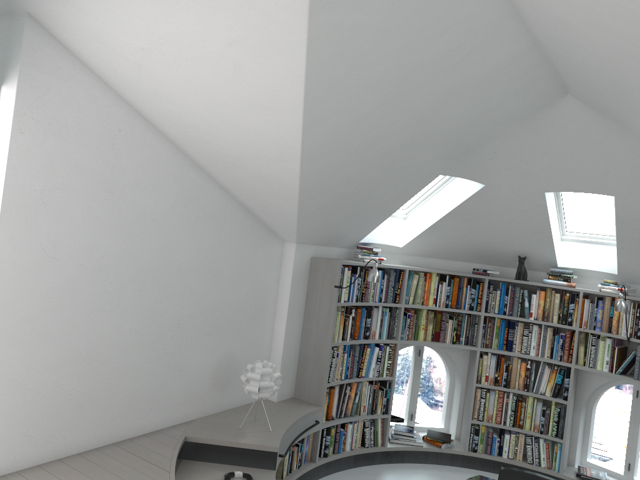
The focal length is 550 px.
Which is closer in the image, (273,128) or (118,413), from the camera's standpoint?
(273,128)

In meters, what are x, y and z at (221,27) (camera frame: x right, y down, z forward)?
(-0.46, -0.91, 2.58)

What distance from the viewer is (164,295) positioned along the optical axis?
4.04m

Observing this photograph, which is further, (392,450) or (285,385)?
(392,450)

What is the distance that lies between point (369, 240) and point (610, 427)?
24719 mm

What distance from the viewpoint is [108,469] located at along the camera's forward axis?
3.41 metres

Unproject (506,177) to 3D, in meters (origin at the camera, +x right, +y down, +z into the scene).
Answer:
(1.68, -0.41, 5.00)

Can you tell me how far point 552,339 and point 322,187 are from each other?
3.33 metres

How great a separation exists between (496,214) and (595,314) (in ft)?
4.75

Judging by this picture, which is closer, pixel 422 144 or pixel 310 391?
pixel 422 144

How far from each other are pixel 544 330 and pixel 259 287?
10.1 feet

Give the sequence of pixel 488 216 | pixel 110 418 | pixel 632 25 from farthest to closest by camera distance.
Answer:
pixel 488 216
pixel 110 418
pixel 632 25

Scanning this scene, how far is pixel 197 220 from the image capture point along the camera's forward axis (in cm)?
425

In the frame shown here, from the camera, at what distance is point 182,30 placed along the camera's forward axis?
2.71 m

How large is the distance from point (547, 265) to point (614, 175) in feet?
5.46

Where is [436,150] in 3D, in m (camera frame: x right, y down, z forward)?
(0.89, -0.56, 4.24)

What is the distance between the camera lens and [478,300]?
6001 mm

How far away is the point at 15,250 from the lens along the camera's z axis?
123 inches

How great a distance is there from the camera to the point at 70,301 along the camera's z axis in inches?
135

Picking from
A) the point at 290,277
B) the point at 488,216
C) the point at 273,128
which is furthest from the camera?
the point at 488,216

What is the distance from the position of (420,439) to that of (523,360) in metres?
1.41

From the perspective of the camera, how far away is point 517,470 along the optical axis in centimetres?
418

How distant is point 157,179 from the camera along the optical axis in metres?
3.90
